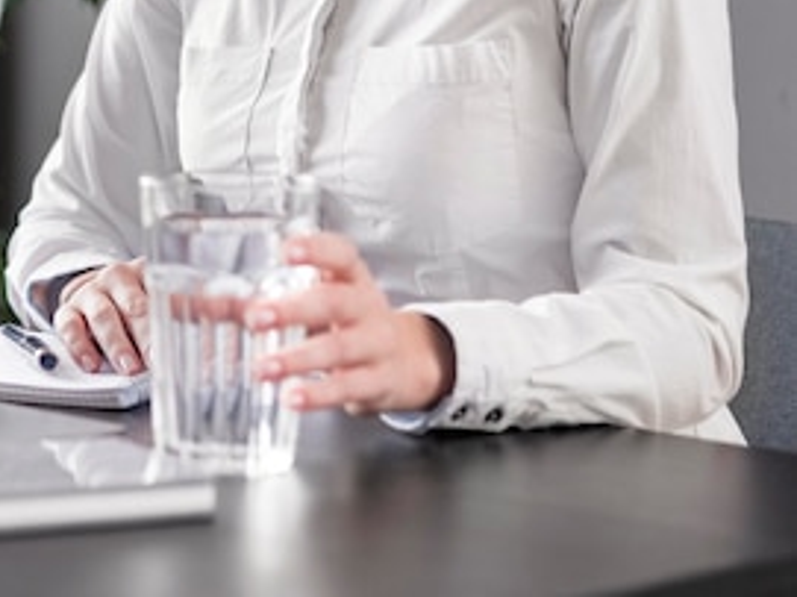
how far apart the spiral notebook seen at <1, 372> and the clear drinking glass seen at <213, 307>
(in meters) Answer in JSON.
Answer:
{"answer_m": 0.28}
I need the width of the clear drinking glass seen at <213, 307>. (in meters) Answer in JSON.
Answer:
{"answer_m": 0.07}
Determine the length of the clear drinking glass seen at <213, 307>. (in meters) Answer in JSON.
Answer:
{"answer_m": 0.13}
